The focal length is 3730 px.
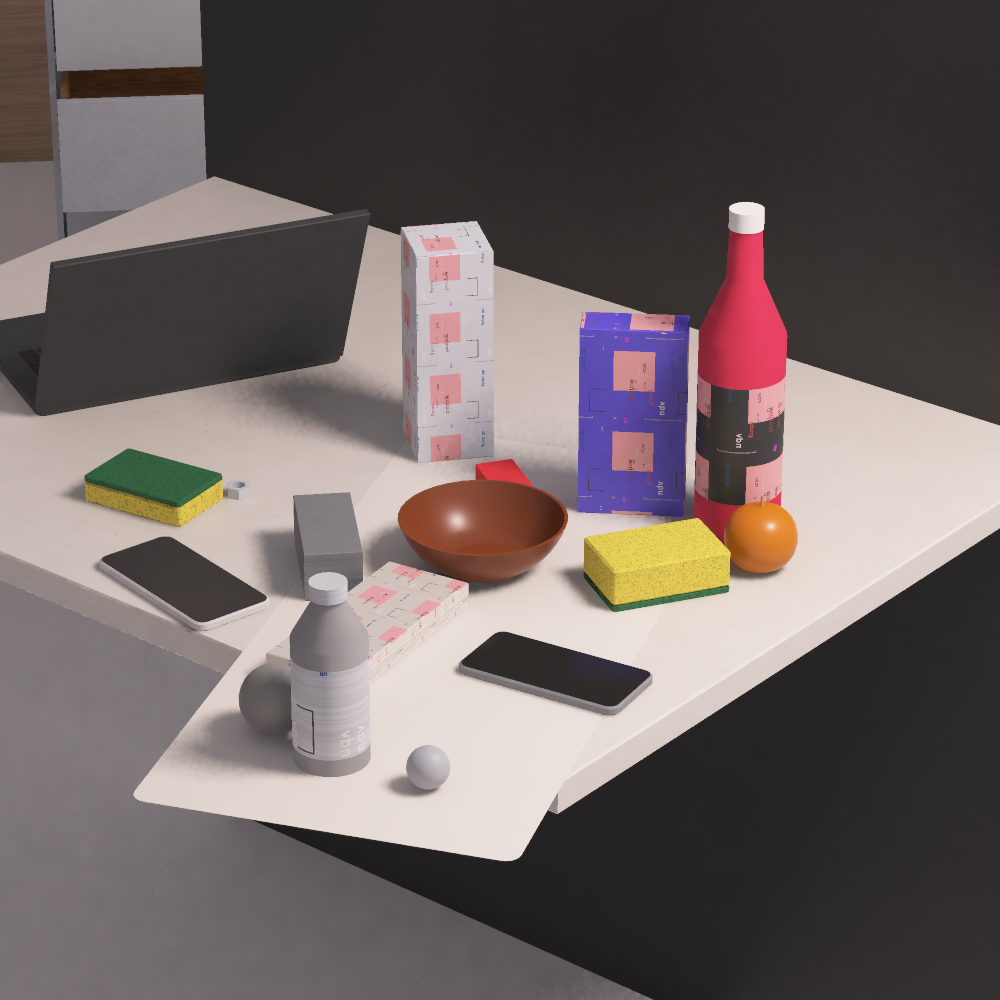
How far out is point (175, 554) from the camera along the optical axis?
3216mm

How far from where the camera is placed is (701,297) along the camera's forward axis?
365.0 centimetres

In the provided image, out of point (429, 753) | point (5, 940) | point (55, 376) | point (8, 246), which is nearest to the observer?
point (429, 753)

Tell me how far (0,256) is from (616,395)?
282.8 centimetres

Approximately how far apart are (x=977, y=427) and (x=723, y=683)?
545 mm

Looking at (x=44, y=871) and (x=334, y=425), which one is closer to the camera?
(x=334, y=425)

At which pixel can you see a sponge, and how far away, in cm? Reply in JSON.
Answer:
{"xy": [153, 487], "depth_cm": 329.4}

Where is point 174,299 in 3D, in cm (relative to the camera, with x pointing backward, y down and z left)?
(-343.7, -18.5, 30.0)

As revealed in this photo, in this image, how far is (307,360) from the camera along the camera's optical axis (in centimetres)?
357.9

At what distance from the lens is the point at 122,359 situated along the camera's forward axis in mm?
3471

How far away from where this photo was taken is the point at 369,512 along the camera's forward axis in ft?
10.85

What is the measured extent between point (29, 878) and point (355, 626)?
150.7 centimetres

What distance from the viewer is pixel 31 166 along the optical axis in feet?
20.57

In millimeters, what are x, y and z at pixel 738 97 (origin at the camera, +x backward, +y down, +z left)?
(-3533, -381, -226)

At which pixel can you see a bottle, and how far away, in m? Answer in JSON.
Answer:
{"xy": [740, 383], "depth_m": 3.178}

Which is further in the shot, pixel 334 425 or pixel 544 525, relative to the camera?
pixel 334 425

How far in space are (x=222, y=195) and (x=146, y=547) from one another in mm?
843

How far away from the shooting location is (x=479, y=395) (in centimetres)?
337.9

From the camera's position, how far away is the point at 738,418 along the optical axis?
10.475 feet
